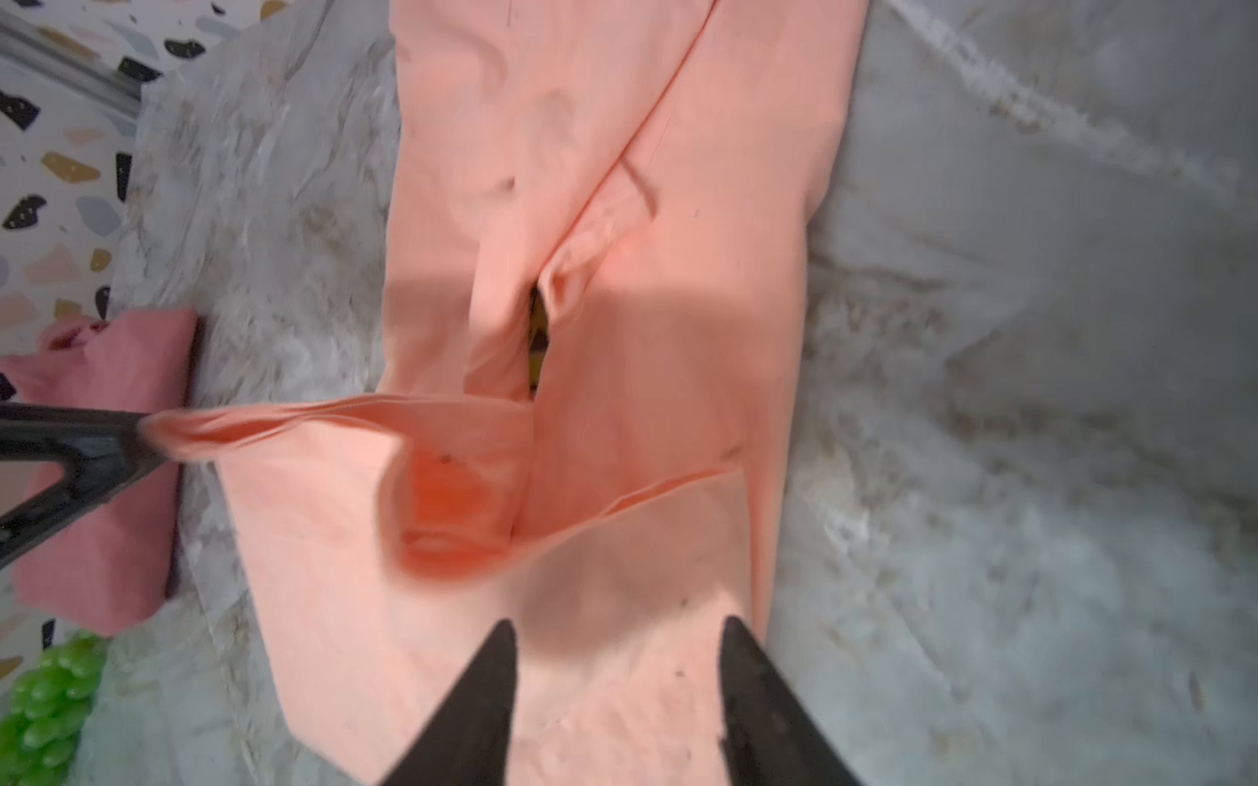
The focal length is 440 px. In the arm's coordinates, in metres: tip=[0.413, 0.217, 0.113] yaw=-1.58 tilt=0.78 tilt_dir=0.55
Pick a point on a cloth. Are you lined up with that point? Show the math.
Cloth: at (622, 135)
Spot straight below the gripper: (698, 578)
Gap right in the picture ≈ -0.030 m
Gap up in the picture ≈ 0.170 m
Picture right, in the arm's axes = (cos(yaw), sin(yaw)) = (cos(-1.58), sin(-1.58)) = (-0.009, -1.000)
Picture up, in the arm's axes = (-sin(yaw), cos(yaw)) = (1.000, -0.009)
Move = gap right · picture right + gap up · picture up = -0.030 · (-0.009, -1.000) + 0.170 · (1.000, -0.009) = (0.170, 0.028) m
Goal = tip + move = (0.413, 0.217) + (0.170, 0.028) = (0.583, 0.245) m
Length of the move = √(0.170² + 0.028²) = 0.172 m
Lined up (within 0.02 m)? 0.172 ≥ 0.02, so no
